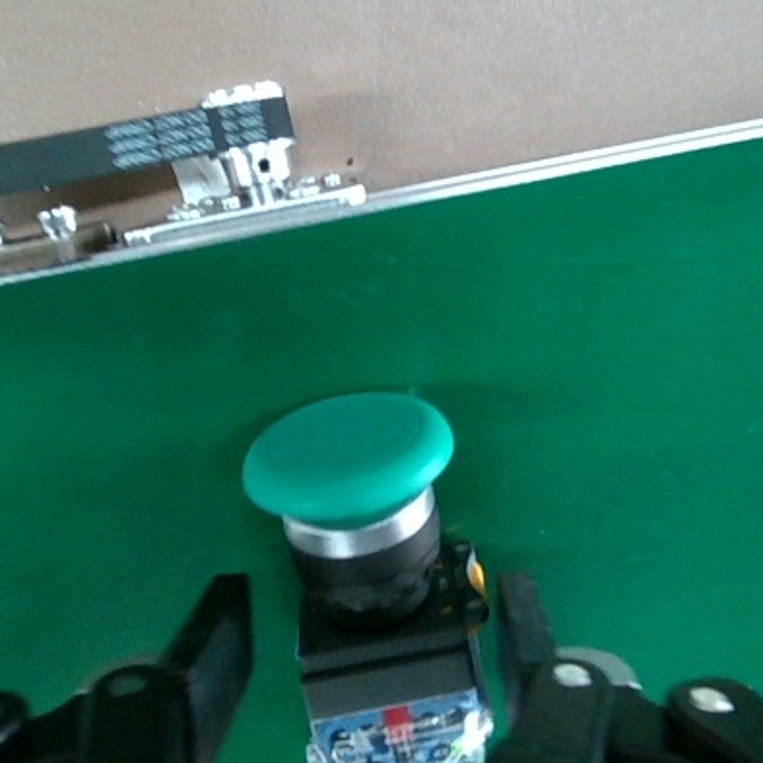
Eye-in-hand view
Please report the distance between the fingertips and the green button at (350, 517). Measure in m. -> It measures 0.042 meters.
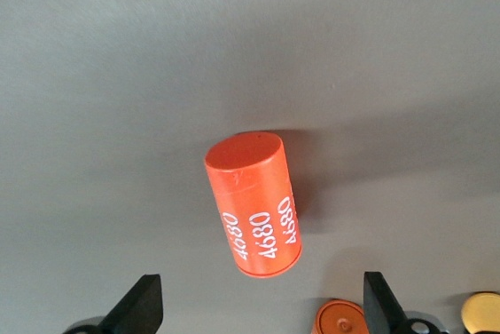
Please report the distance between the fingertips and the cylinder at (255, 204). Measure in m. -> It measures 0.042 meters.
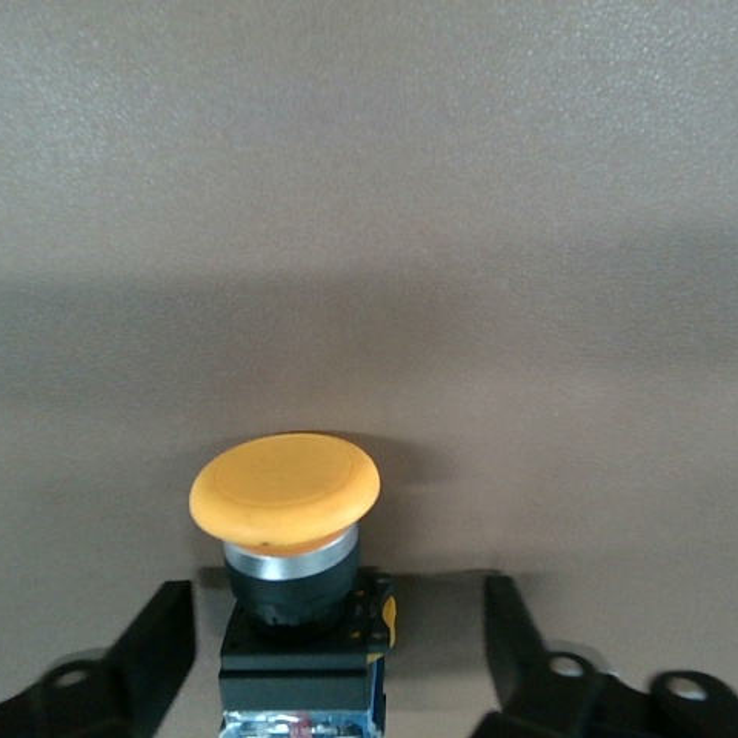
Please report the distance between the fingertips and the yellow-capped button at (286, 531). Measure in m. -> It measures 0.061 meters.
